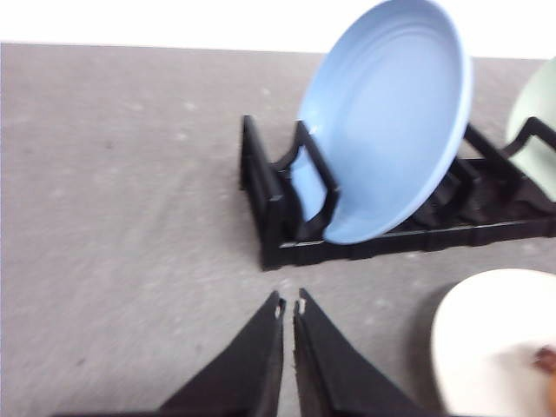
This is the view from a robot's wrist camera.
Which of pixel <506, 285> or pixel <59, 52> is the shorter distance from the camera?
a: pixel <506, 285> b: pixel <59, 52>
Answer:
a
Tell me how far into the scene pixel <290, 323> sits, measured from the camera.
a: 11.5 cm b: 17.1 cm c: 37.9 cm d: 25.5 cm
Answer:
a
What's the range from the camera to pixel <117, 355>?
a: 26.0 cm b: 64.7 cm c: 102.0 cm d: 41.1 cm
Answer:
a
